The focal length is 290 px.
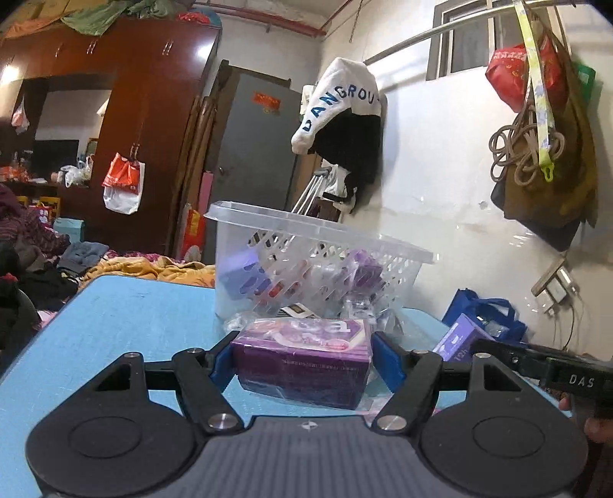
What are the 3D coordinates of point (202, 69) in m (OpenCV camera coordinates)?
(-0.863, -1.667, 1.814)

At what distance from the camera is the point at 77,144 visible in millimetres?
1771

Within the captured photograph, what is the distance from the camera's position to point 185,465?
0.04 m

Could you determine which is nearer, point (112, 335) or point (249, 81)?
point (112, 335)

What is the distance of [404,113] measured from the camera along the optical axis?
1200 millimetres

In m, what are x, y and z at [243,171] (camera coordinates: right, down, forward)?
(-0.594, -0.930, 2.511)

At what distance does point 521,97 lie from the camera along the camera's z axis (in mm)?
484

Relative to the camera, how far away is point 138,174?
1856 mm

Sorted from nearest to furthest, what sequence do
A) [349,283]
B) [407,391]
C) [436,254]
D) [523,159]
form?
[407,391] → [349,283] → [523,159] → [436,254]

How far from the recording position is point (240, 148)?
2.43 metres

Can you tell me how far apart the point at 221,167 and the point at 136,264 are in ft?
5.52

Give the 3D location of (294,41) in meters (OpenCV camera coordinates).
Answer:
(-0.140, -2.509, 2.378)

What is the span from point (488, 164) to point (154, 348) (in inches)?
40.27

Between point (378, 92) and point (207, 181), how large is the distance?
67.16 inches

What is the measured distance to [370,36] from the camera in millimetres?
1506

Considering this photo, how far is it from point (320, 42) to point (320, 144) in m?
2.33

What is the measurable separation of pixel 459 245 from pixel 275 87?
2.37 meters

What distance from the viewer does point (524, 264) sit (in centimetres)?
64.4

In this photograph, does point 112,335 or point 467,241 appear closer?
point 112,335

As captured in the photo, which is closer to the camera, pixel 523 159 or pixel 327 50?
pixel 523 159

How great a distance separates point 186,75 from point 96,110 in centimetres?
107.6

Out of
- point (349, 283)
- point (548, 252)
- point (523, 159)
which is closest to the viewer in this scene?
point (349, 283)

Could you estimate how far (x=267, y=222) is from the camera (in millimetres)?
275
